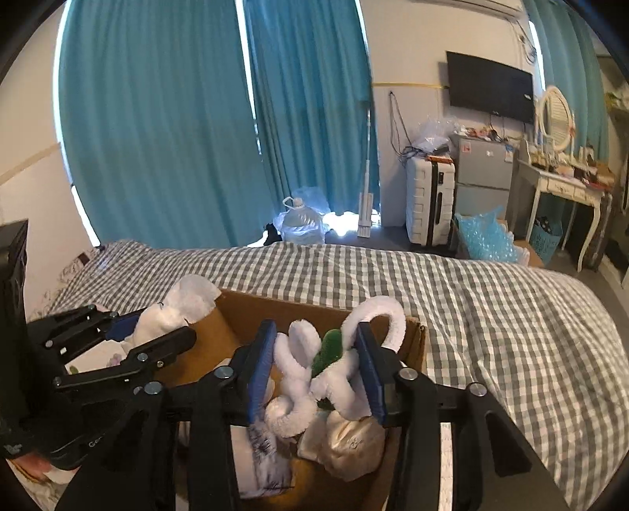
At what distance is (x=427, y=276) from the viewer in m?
0.378

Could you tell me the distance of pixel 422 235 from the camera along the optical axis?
149.4 cm

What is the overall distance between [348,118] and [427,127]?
2.104 ft

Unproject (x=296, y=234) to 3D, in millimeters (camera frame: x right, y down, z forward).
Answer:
(-104, -168, 1430)

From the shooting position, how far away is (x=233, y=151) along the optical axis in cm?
150.8

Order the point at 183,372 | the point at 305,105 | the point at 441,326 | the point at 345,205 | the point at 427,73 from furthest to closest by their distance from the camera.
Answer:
1. the point at 345,205
2. the point at 305,105
3. the point at 427,73
4. the point at 441,326
5. the point at 183,372

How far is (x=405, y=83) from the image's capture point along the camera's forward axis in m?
1.271

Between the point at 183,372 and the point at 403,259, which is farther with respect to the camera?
the point at 403,259

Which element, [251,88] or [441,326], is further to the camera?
[251,88]

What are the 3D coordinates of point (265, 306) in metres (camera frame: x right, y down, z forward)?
(-0.045, 0.041, 0.224)

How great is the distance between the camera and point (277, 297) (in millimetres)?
352

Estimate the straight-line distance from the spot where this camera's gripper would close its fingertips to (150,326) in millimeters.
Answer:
113

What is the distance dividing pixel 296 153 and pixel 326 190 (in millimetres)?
405

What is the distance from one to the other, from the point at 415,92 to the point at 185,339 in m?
1.873

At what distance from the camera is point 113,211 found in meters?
0.780

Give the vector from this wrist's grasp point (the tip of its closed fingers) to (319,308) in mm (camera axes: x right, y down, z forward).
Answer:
(4, 1, 72)

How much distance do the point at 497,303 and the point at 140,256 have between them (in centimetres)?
84.9

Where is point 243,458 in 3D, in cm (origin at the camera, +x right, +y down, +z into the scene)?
(-4.0, 11.2, 10.1)

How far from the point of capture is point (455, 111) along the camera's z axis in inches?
48.69

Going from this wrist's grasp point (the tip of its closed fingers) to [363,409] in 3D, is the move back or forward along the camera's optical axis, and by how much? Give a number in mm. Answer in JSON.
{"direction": "back", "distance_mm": 28}

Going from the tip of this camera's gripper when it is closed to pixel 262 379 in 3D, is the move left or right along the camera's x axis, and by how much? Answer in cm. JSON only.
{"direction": "left", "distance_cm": 2.0}

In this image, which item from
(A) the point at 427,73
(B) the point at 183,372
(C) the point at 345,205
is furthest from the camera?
(C) the point at 345,205

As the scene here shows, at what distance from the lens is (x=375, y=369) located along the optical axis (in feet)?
0.263

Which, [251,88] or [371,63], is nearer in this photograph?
[371,63]

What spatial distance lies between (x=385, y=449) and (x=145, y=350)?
7.23 inches

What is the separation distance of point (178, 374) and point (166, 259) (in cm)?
42.6

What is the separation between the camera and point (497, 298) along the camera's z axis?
29.3cm
